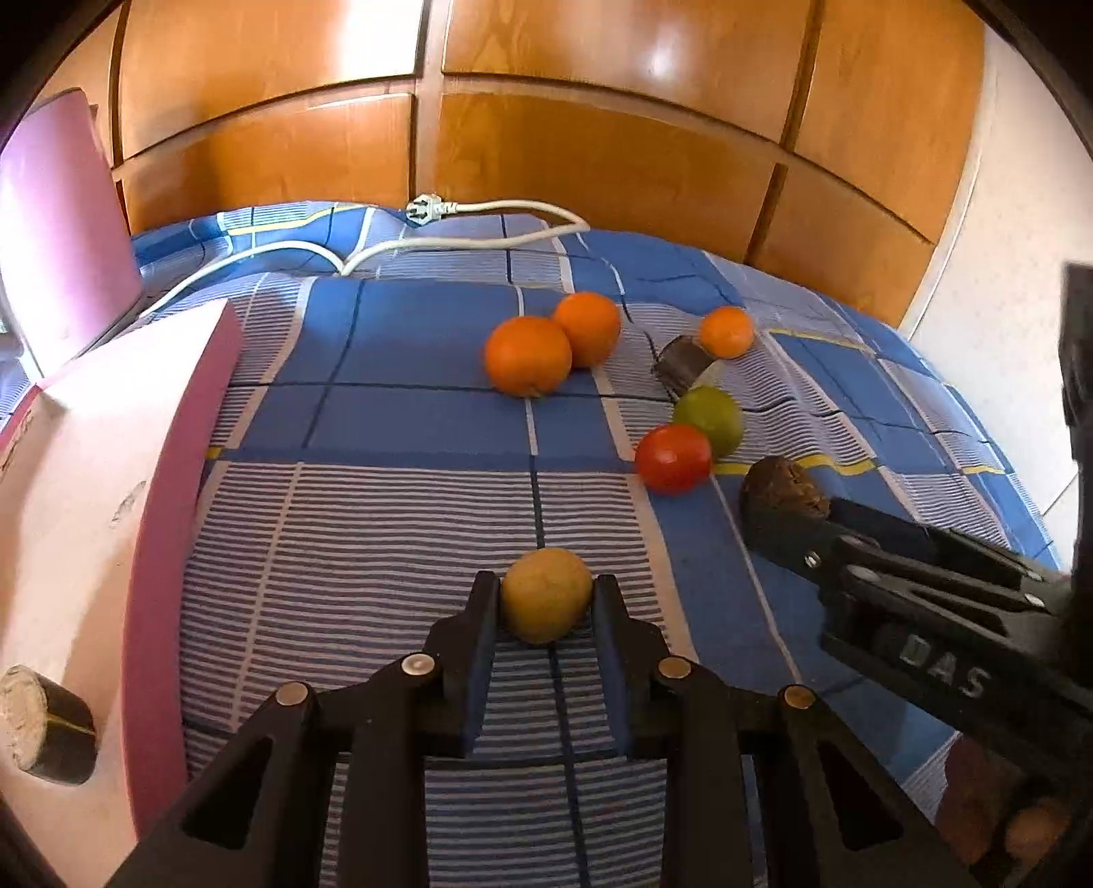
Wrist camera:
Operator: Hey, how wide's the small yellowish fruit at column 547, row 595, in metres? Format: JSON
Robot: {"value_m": 0.024}
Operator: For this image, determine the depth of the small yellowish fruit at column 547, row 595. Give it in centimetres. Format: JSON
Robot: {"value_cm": 10.6}
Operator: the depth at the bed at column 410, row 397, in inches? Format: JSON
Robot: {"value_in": 7.1}
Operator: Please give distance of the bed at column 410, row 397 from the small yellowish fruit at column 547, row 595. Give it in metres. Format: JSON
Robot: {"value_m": 0.116}
